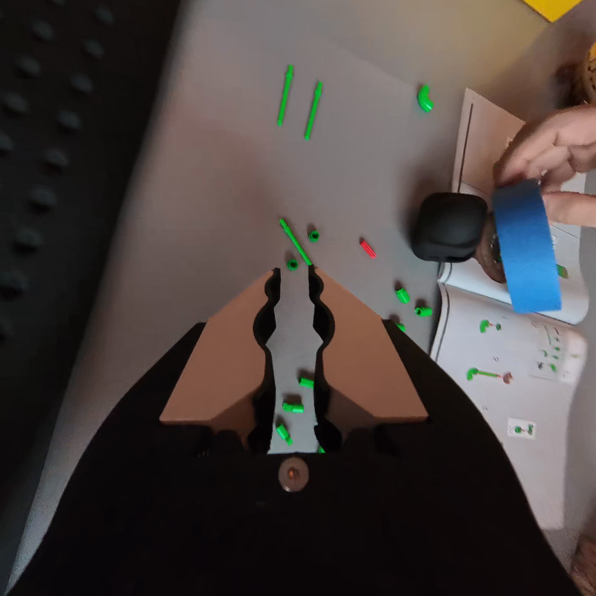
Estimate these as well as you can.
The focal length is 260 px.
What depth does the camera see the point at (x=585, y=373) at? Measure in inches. 10.7
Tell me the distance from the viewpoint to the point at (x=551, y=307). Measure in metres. 0.177
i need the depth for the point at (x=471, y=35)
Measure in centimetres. 25.5
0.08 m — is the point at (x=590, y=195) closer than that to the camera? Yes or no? No.
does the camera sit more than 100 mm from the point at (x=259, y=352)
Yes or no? No.
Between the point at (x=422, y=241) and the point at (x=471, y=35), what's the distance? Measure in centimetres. 24.3
